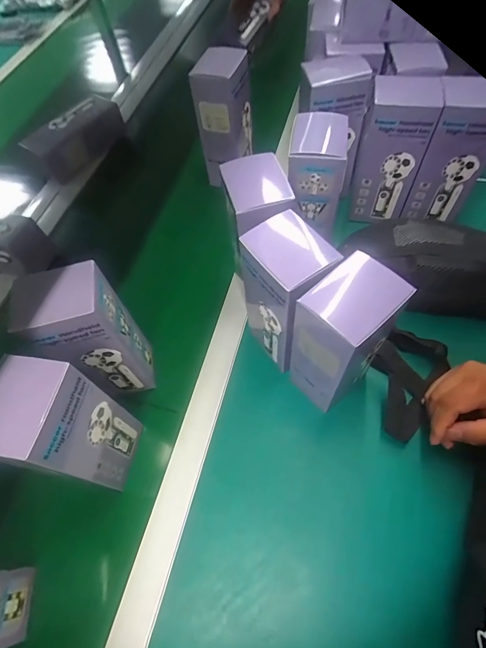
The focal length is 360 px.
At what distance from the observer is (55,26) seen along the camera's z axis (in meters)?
1.171

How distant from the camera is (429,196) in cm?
52.9

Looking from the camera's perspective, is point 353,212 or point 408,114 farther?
point 353,212

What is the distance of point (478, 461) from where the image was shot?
379 mm

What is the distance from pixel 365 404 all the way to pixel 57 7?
1.532 metres

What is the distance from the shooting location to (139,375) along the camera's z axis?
17.79 inches

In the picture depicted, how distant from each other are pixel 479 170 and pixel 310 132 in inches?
9.25

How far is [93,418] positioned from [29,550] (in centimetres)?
28.2

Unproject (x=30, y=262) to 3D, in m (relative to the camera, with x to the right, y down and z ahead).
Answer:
(-0.335, -0.096, 0.566)

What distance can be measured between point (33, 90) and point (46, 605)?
1.302 meters

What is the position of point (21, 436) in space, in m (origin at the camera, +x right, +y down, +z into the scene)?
(-0.171, 0.086, 0.276)

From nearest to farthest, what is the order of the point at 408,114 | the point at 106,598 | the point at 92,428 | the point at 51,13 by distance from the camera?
1. the point at 92,428
2. the point at 408,114
3. the point at 106,598
4. the point at 51,13

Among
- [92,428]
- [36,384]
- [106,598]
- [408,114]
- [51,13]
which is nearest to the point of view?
[36,384]

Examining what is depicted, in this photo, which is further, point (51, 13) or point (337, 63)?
point (51, 13)

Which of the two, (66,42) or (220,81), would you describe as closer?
(220,81)

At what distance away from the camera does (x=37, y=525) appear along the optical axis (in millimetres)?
489

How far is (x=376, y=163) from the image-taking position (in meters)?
0.498

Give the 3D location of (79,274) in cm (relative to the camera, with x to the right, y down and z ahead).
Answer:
(-15.6, -4.7, 34.3)

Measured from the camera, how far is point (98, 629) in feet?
1.516

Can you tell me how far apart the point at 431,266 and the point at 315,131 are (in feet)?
0.800

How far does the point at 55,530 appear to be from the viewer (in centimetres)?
49.9

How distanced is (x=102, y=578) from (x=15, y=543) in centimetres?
12.5

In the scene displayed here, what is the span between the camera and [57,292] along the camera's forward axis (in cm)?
33.4
